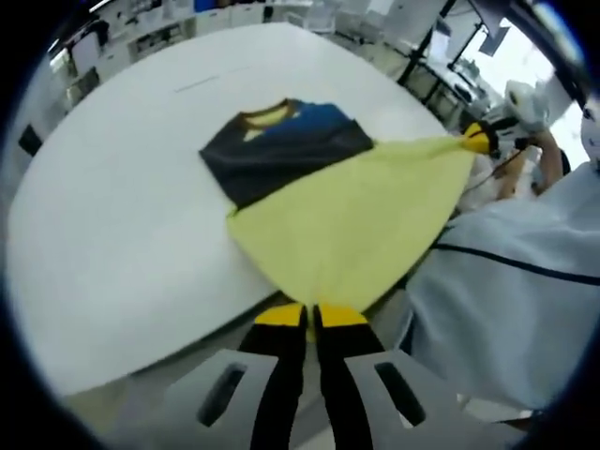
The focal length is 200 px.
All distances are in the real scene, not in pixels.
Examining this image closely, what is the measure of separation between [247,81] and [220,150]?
0.276 metres

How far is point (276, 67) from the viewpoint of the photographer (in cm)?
48.4

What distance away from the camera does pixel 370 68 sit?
0.614 metres

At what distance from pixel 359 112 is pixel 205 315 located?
55.3 centimetres

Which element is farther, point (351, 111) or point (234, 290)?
point (351, 111)

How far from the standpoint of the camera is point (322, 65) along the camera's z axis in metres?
0.541

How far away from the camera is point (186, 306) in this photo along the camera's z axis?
231mm

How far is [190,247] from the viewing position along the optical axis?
0.265 m

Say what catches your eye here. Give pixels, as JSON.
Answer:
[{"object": "white table", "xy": [113, 216]}]

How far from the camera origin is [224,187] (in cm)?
30.7

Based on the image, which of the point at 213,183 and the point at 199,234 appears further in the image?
the point at 213,183

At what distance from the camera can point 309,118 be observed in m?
0.395

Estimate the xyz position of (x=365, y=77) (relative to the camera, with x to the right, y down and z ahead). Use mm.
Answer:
(204, -513, 563)

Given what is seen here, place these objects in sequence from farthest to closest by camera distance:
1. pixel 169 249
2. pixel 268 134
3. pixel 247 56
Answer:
pixel 247 56, pixel 268 134, pixel 169 249

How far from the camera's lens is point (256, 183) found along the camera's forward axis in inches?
12.59

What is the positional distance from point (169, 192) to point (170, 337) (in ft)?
0.790

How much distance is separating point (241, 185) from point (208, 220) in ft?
0.261

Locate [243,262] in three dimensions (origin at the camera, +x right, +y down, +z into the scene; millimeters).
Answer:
(-95, 63, 274)
